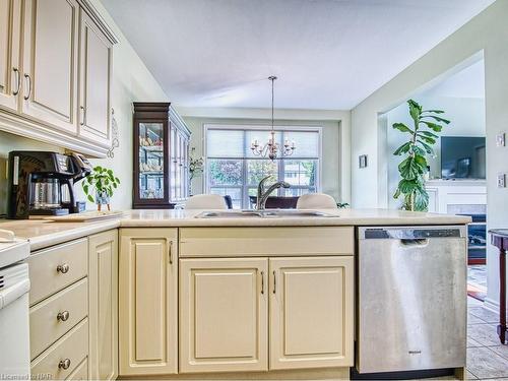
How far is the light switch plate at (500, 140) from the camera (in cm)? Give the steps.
Opposite edges: (501, 132), (501, 147)
Physical size ≈ 13.0 cm
Size in pixels = 147 - 132 = 15 px
Focal length ≈ 310 px
Depth = focal length × physical size / size in pixels = 310 × 13.0 / 15 = 268.7 cm
